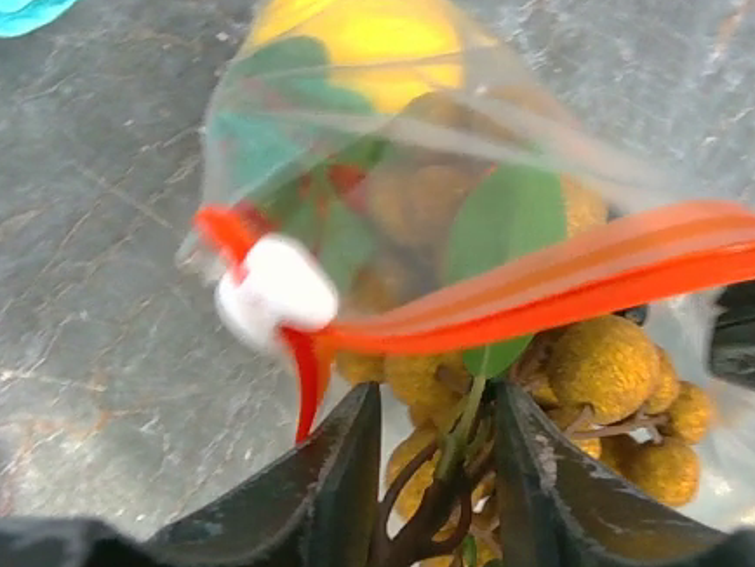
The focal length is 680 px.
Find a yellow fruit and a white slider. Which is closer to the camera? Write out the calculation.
Yellow fruit: at (602, 364), depth ≈ 15.1 cm
White slider: at (286, 289), depth ≈ 11.3 cm
Comparison: 11.3 < 15.1
Closer: white slider
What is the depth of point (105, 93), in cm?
27.5
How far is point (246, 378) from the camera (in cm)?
30.1
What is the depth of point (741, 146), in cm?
40.1
